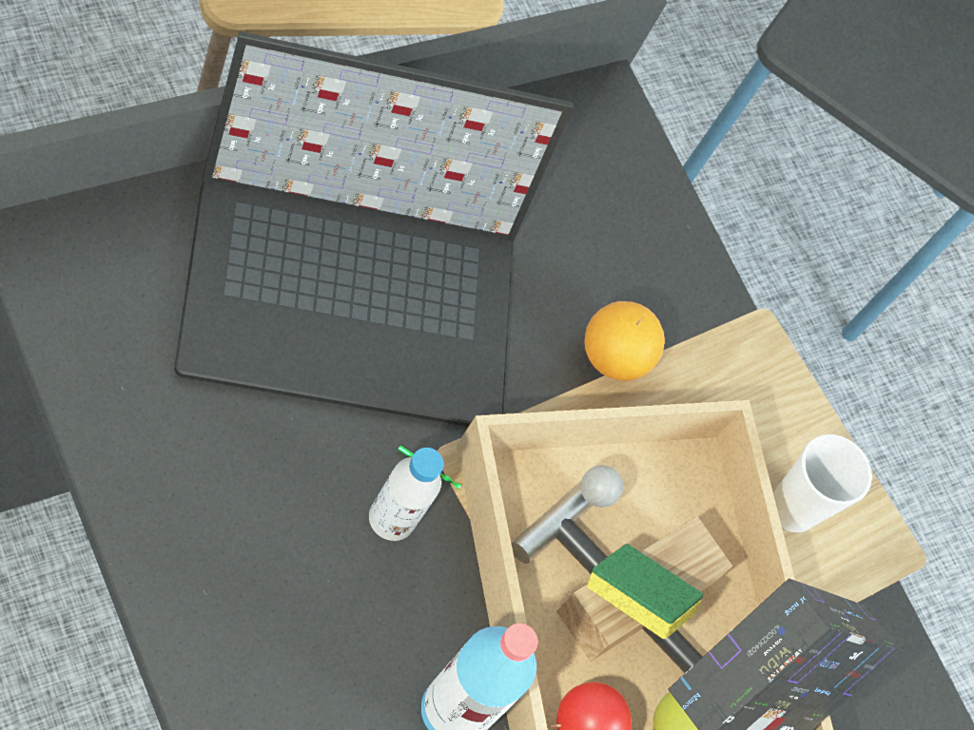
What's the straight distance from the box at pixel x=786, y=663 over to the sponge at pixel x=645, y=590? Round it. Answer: 0.2 meters
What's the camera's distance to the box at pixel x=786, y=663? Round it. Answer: 1.7 meters
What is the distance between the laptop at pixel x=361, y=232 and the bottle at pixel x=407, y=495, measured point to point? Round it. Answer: 0.3 meters
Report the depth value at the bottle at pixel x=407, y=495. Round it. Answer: 1.8 meters
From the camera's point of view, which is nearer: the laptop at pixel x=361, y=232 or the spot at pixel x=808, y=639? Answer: the spot at pixel x=808, y=639
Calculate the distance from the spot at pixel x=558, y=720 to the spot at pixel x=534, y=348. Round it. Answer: 0.4 meters
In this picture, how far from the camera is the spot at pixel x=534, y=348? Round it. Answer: 2.1 meters
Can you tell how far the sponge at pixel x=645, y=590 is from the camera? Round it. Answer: 1.9 meters
